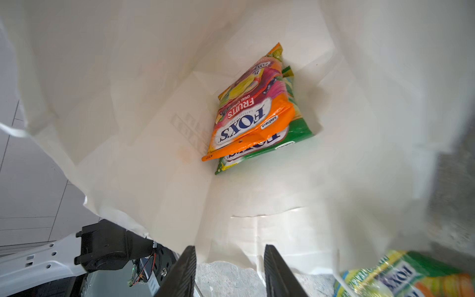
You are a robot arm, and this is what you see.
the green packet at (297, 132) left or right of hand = Right.
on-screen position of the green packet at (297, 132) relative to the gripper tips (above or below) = Above.
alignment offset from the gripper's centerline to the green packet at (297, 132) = Right: 3 in, up: 1 in.
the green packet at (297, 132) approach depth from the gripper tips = 5 in.
